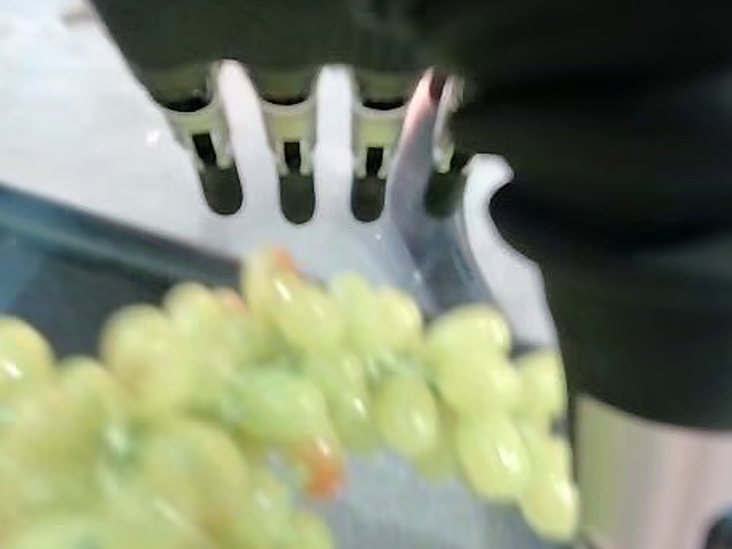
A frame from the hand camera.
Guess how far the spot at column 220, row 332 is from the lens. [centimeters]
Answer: Close to 13.2 cm.
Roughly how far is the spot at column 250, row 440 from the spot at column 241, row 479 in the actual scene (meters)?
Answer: Roughly 0.009 m.
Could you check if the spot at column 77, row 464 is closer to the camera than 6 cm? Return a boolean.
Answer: False
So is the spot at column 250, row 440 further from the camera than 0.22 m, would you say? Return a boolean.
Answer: False
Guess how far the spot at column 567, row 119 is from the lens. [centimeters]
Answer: I'd say 5.1 cm.
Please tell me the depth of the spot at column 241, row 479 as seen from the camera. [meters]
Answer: Maybe 0.103 m.
